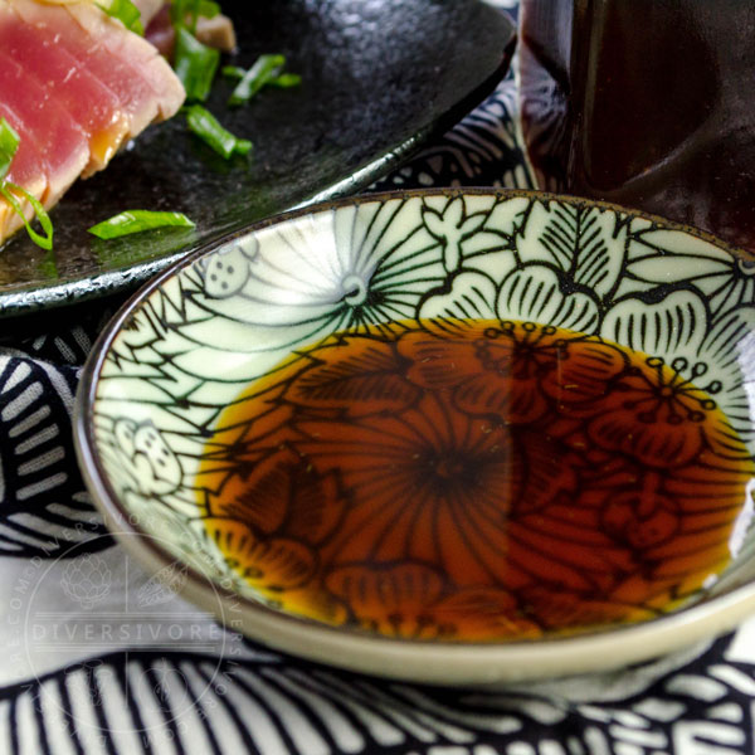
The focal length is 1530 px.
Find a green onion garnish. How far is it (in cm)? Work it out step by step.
Position in the image: (137, 223)
Opposite edges: (87, 229), (188, 218)
Apparent span = √((188 − 87)² + (229 − 218)²) = 102 px
Real span ≈ 1.8 cm
Distance from the camera = focal length × real span ÷ apparent span = 1530 × 1.8 ÷ 102 = 27.0 cm
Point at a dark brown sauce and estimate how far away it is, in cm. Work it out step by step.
Position in the image: (475, 483)
Opposite edges: (199, 480), (746, 483)
Apparent span = √((746 − 199)² + (483 − 480)²) = 547 px
Real span ≈ 7.3 cm
Distance from the camera = focal length × real span ÷ apparent span = 1530 × 7.3 ÷ 547 = 20.4 cm
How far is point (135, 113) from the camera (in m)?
0.304
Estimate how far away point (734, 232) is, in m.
0.253
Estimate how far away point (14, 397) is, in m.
0.232
